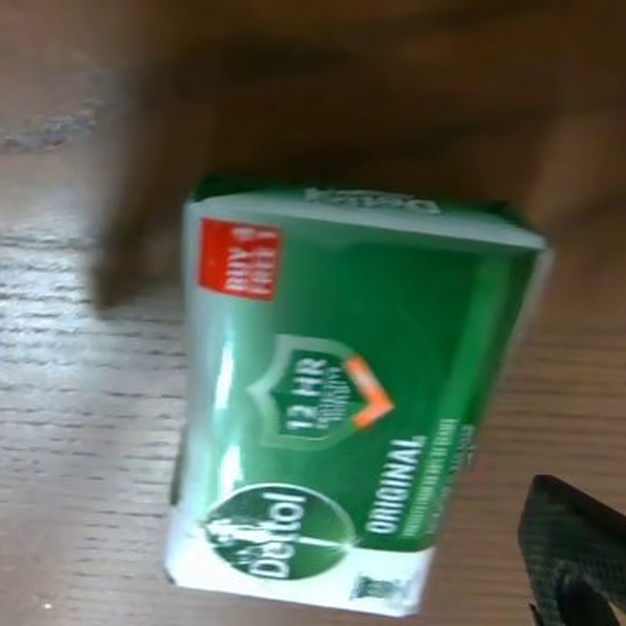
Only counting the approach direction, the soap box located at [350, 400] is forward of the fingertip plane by 0.6 cm.
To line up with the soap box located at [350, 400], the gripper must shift right.
